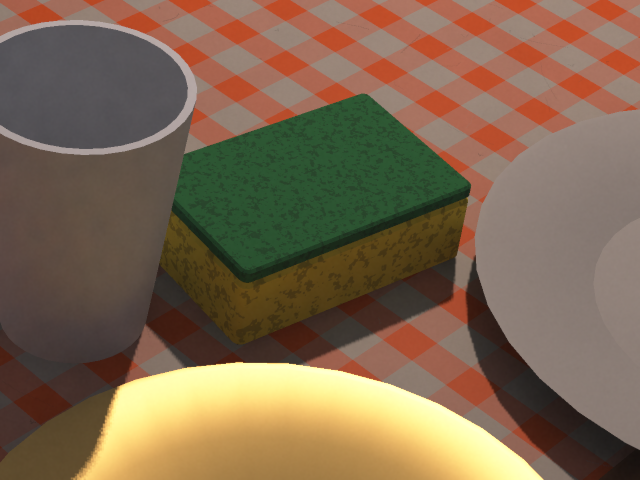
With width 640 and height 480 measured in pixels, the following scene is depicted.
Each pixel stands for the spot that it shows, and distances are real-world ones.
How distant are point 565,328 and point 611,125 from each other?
125mm

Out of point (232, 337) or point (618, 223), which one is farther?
point (618, 223)

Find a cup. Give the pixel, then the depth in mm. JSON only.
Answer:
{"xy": [86, 199], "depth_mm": 597}

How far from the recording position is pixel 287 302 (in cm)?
67.1

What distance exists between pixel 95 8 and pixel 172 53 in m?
0.21

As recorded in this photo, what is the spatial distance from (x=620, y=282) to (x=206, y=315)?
0.522 feet

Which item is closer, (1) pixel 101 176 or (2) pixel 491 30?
(1) pixel 101 176

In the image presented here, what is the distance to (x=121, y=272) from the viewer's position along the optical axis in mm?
629

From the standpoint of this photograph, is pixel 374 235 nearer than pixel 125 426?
No

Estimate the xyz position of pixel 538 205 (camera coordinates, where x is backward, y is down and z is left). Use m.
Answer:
(-0.731, -0.013, -0.085)

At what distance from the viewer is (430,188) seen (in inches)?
27.34

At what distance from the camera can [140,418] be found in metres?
0.62

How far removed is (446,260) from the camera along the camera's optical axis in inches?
28.24

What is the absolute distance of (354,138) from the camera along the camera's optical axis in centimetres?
71.3

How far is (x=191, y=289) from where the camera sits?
68.2cm

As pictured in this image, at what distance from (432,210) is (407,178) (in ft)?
0.05

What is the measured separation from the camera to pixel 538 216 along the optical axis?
2.384 ft

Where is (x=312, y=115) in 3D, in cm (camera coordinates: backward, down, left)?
(-72.1, -4.8, 0.3)
